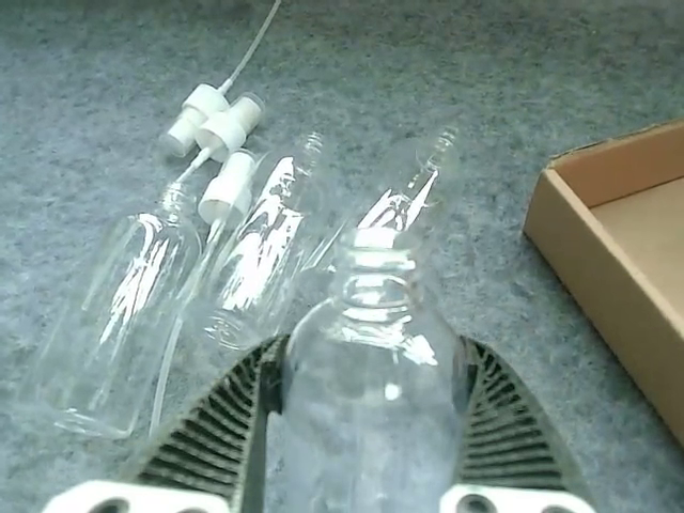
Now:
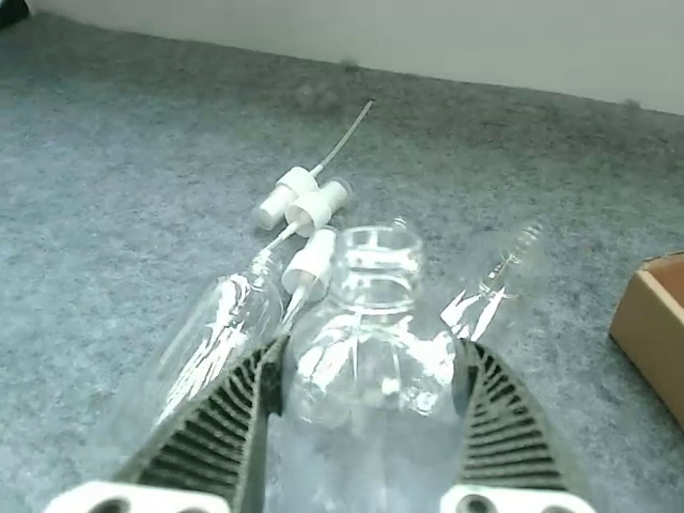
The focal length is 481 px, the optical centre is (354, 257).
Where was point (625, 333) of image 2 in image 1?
[536, 231]
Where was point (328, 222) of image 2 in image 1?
[243, 145]
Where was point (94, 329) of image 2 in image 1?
[7, 284]
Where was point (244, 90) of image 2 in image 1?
out of view
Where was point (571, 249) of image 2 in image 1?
[490, 149]
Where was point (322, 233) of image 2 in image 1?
[236, 157]
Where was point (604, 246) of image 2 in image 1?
[523, 142]
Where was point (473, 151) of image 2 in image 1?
[393, 48]
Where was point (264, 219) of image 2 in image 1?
[175, 146]
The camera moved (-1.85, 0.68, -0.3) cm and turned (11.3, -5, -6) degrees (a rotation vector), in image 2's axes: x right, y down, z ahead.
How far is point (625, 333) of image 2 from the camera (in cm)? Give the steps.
Match in image 1: (536, 231)
Lens distortion: small
Corrected for the turn = (536, 231) rotated by (-11.3, 5, 6) degrees = (585, 350)
Parallax in x = 585 - 625 = -40 px
Pixels from centre = 585 - 354 = 231 px
Depth = (focal length × move right - pixels from centre × move ahead) / parallax = (481 × (-1.85) - 231 × (-0.3)) / (-40) = (-889.85 - (-69.3)) / (-40) = -820.55 / (-40) = 20.5 cm
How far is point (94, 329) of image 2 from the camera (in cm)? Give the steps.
Match in image 1: (7, 284)
Lens distortion: small
Corrected for the turn = (7, 284) rotated by (-11.3, 5, 6) degrees = (55, 343)
Parallax in x = 55 - 94 = -39 px
Pixels from centre = 55 - 354 = -299 px
Depth = (focal length × move right - pixels from centre × move ahead) / parallax = (481 × (-1.85) - (-299) × (-0.3)) / (-39) = (-889.85 - 89.7) / (-39) = -979.55 / (-39) = 25.1 cm
